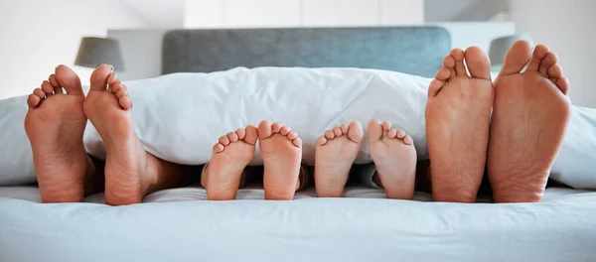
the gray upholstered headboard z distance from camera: 333 cm
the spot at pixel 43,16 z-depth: 423 cm
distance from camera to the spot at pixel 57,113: 136 cm
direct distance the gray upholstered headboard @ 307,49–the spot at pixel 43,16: 207 cm
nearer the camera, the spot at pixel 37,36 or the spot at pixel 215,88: the spot at pixel 215,88
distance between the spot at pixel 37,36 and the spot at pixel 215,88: 304 cm
